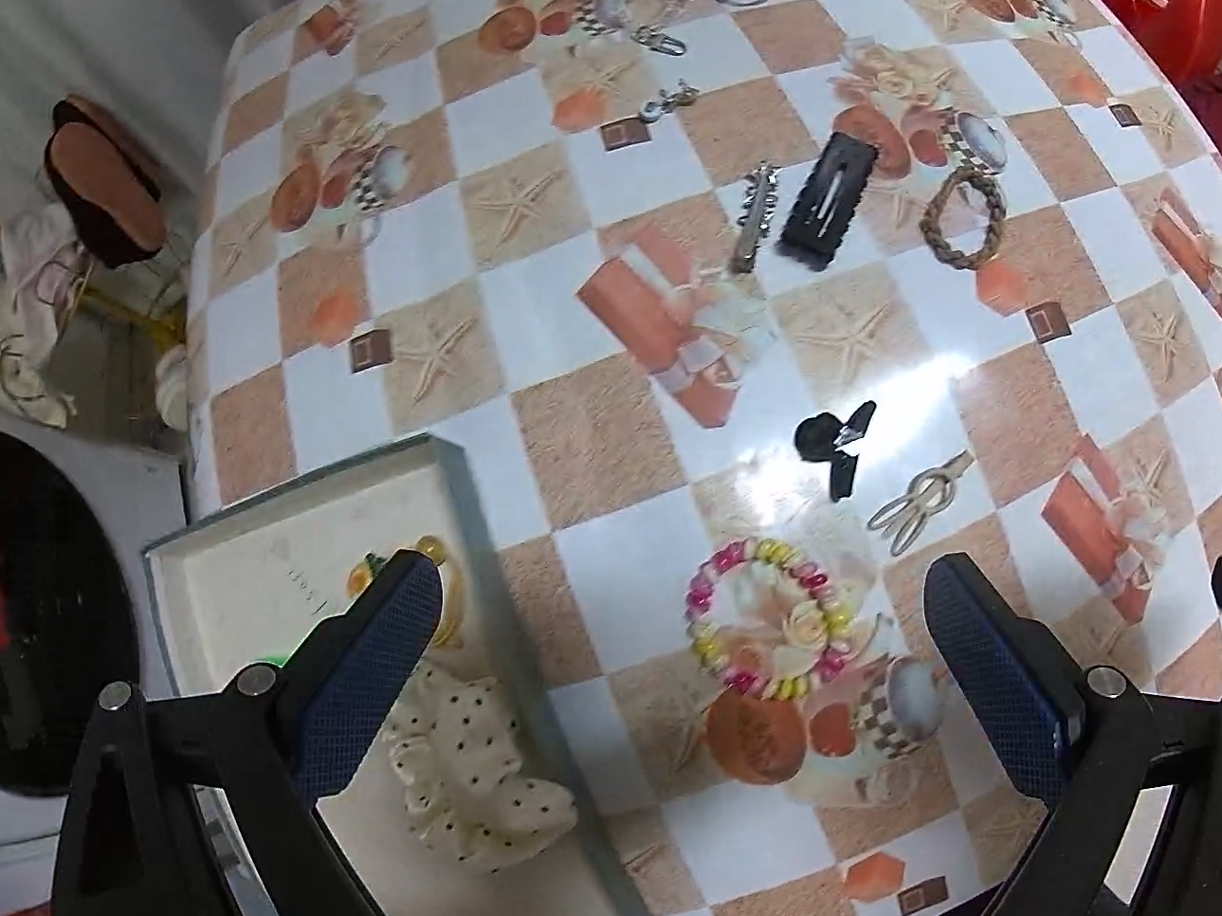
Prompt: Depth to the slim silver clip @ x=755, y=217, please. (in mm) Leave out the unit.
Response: 281

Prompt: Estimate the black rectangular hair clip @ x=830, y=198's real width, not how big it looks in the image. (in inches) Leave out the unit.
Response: 1.1

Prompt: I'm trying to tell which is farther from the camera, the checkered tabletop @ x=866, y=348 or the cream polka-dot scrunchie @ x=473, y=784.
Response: checkered tabletop

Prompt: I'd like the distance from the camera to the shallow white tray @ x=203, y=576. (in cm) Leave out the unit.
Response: 23.6

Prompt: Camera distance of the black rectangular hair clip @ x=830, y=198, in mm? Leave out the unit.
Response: 276

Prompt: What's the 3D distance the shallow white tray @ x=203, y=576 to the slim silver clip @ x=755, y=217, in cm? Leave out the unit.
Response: 36.5

